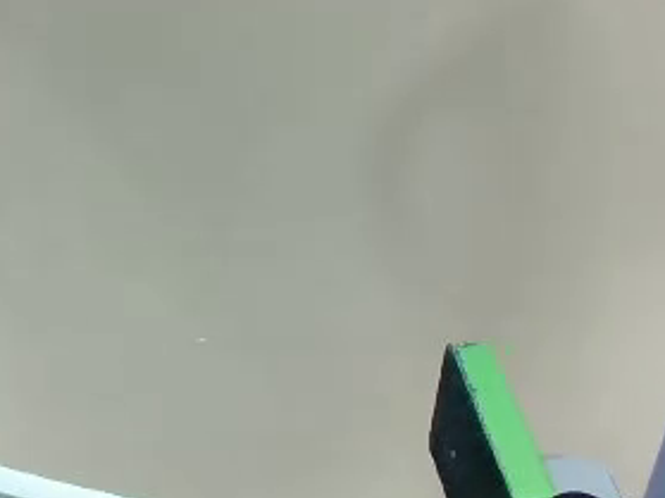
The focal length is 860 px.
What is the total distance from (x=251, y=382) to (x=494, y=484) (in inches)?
14.19

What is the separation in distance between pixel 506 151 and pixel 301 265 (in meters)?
0.12

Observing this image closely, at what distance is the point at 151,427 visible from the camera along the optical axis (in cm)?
47.0

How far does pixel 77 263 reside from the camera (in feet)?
1.48

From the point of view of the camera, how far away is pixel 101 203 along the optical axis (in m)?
0.44

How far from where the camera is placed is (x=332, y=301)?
0.46m

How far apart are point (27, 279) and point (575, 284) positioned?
0.30m

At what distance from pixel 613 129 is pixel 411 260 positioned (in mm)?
128

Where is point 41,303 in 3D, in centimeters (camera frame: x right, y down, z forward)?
(-15.7, 3.2, 45.4)

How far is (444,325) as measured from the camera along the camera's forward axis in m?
0.46

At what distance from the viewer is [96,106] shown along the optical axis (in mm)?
434

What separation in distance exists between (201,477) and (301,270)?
0.13 m

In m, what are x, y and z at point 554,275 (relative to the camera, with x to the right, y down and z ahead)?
(0.119, 0.016, 0.457)

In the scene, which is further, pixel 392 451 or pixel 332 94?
pixel 392 451

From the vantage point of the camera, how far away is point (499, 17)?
1.416 ft

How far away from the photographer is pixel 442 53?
1.425 ft

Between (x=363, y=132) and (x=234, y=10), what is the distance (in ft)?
0.30

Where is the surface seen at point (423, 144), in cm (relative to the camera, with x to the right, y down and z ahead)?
(4.7, -5.3, 44.3)

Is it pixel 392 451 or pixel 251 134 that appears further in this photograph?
pixel 392 451

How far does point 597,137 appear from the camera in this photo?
17.49 inches
